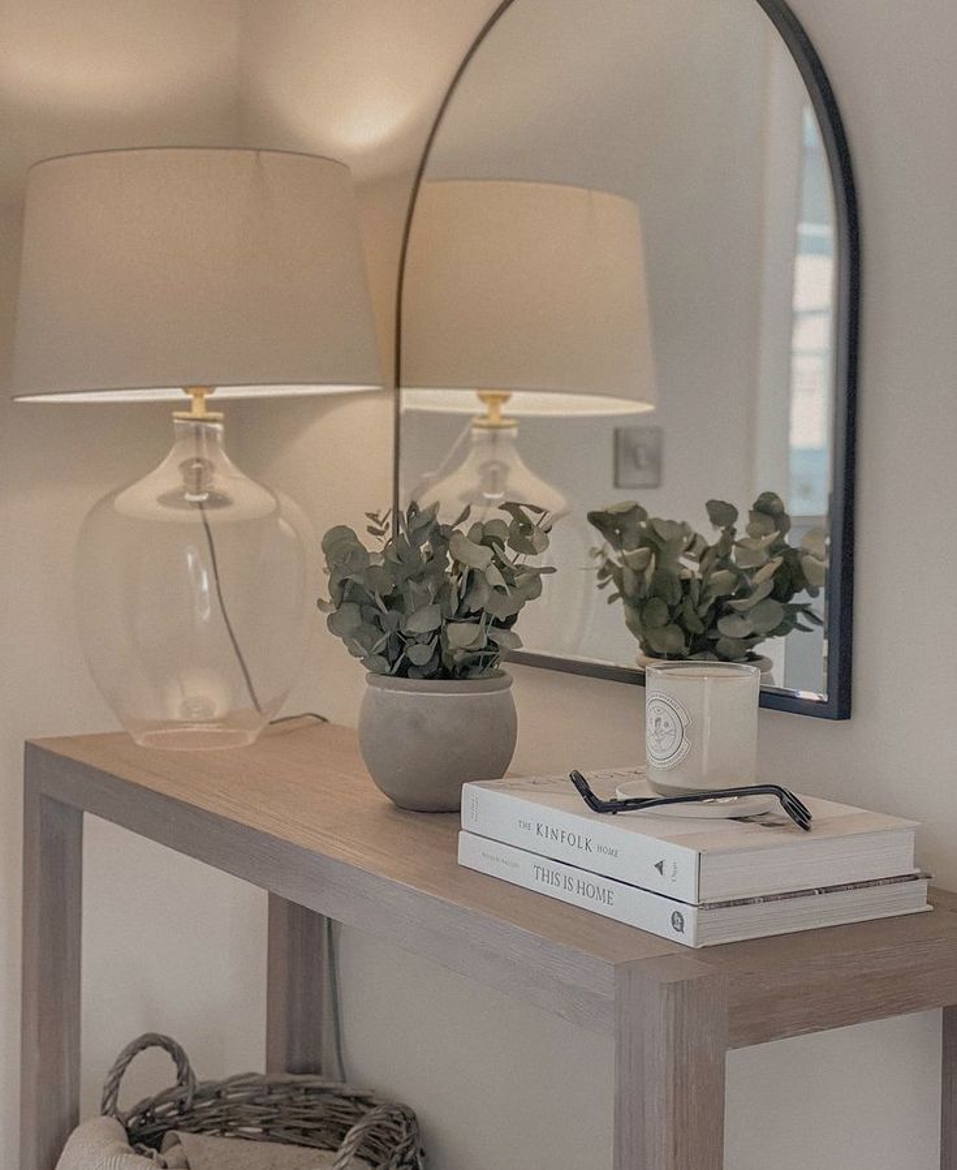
Checking: how far is the table lamp at pixel (185, 340) from my camera right now?
Depth: 2.39 m.

Would you say the hardcover book at pixel (685, 915) is behind the white lampshade at pixel (190, 278), depth-wise, from the camera's view? (Y/N)
N

Is the concrete planter pot more than 1 m from where the picture was taken? (Y/N)
Y

